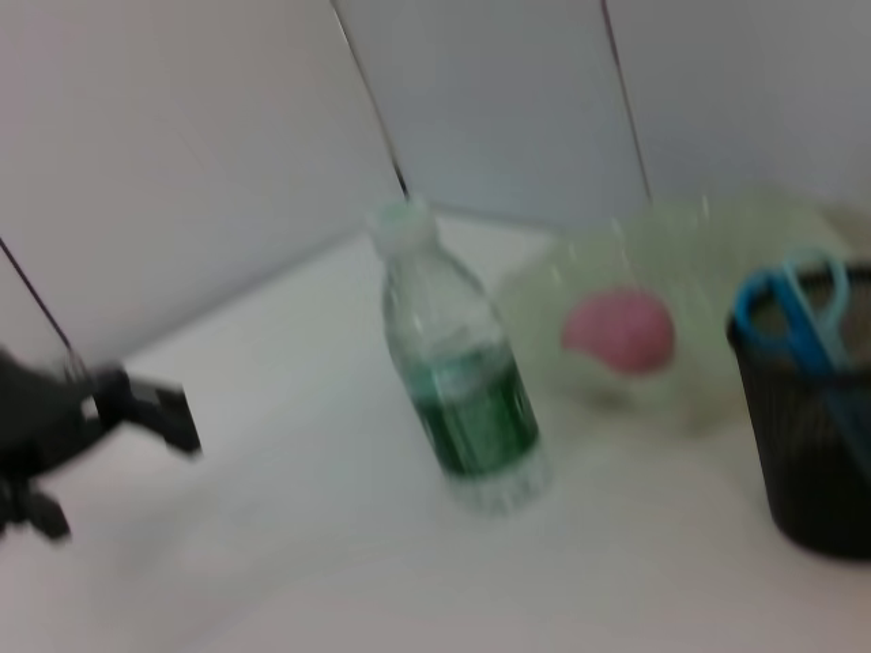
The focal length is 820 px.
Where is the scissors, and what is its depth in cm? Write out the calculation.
Pixel: (811, 340)
Opposite edges: (734, 314), (844, 312)
Span in pixels = √((844 − 734)² + (314 − 312)²) = 110 px
Real span ≈ 4.9 cm
Depth = focal length × real span / span in pixels = 820 × 4.9 / 110 = 36.5 cm
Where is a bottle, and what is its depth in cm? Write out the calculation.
Pixel: (452, 357)
Opposite edges: (403, 379), (504, 333)
Span in pixels = √((504 − 403)² + (379 − 333)²) = 111 px
Real span ≈ 5.6 cm
Depth = focal length × real span / span in pixels = 820 × 5.6 / 111 = 41.4 cm
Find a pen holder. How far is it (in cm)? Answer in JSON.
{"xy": [818, 489], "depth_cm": 33.3}
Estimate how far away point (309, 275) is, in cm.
89.3
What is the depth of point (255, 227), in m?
0.91
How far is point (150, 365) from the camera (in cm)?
81.7
